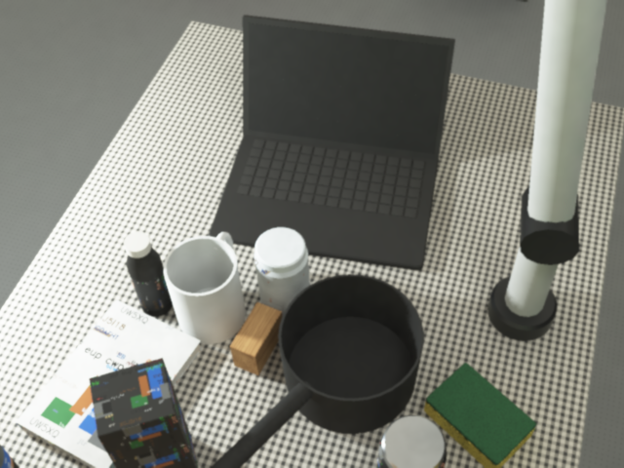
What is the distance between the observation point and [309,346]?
1.040m

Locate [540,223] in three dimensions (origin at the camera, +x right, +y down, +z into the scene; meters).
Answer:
(0.249, -0.011, 0.872)

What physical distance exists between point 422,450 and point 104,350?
43.3 centimetres

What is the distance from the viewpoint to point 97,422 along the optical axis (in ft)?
2.567

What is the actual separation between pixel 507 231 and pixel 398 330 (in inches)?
9.43

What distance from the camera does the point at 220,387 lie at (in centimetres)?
101.3

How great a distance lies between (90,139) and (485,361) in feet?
5.879

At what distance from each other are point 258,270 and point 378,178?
29.1 centimetres

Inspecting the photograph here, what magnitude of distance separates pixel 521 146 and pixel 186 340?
0.594 meters

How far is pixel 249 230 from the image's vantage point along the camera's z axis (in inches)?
45.18

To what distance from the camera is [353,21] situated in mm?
2821

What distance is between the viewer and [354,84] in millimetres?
1182

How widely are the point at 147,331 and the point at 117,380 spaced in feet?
0.777

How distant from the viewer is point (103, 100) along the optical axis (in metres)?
2.611

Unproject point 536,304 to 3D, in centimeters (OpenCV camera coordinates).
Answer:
(28.0, 8.8, 100.0)

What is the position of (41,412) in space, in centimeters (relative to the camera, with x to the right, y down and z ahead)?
(-32.3, 21.4, 98.1)

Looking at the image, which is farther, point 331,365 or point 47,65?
point 47,65

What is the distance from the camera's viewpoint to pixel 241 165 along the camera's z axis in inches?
48.18

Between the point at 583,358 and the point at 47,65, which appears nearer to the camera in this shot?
the point at 583,358

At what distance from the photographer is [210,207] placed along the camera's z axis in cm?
119.1
